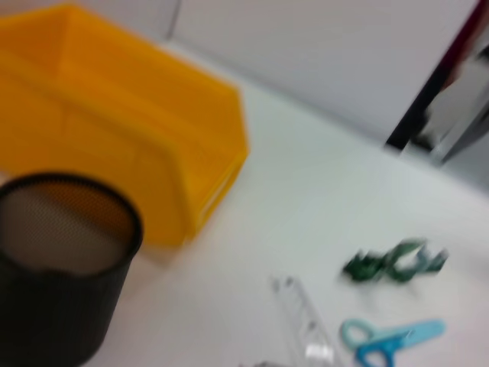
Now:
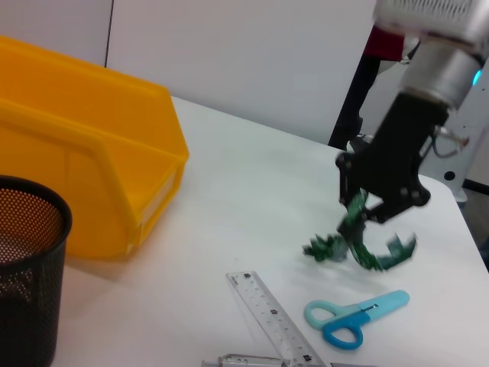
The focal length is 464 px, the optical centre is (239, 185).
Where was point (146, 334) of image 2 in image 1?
[190, 329]
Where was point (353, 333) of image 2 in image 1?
[386, 358]
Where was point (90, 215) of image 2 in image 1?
[152, 208]
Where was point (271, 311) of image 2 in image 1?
[308, 322]
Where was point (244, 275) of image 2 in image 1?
[287, 280]
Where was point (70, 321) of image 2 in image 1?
[123, 305]
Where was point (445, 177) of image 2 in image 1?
out of view
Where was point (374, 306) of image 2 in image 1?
[409, 332]
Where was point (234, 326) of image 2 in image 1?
[272, 333]
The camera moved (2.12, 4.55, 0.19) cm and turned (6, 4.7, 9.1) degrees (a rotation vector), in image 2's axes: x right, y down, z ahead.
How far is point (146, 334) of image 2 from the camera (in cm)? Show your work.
Match in image 1: (190, 329)
Lens distortion: small
Corrected for the turn = (190, 329) rotated by (-6, -4.7, -9.1) degrees = (177, 395)
Disparity in y = 395 - 334 = 61 px
Pixels from centre = 395 - 185 = 210 px
Depth = (focal length * move down - pixels from centre * move ahead) / disparity = (464 * 4.55 - 210 * 0.19) / 61 = (2111.2 - 39.9) / 61 = 2071.3 / 61 = 34.0 cm
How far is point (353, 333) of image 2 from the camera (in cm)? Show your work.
Match in image 1: (386, 358)
Lens distortion: small
Corrected for the turn = (386, 358) rotated by (-6, -4.7, -9.1) degrees = (380, 387)
Disparity in y = 387 - 333 = 54 px
Pixels from centre = 387 - 185 = 202 px
Depth = (focal length * move down - pixels from centre * move ahead) / disparity = (464 * 4.55 - 202 * 0.19) / 54 = (2111.2 - 38.38) / 54 = 2072.82 / 54 = 38.4 cm
